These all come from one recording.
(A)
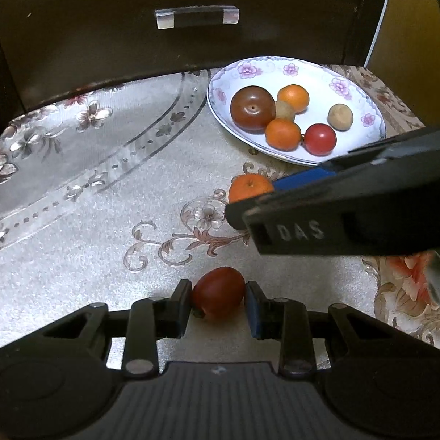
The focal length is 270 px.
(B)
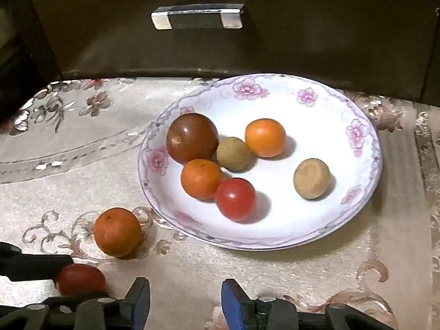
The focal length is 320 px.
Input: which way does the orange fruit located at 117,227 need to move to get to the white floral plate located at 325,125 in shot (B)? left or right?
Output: right
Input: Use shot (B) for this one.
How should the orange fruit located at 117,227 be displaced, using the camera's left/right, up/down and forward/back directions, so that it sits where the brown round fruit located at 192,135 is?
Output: right: 52 mm, up: 68 mm, forward: 16 mm
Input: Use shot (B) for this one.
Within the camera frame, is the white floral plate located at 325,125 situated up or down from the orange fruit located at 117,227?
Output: up
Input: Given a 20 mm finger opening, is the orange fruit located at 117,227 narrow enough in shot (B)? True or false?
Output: false
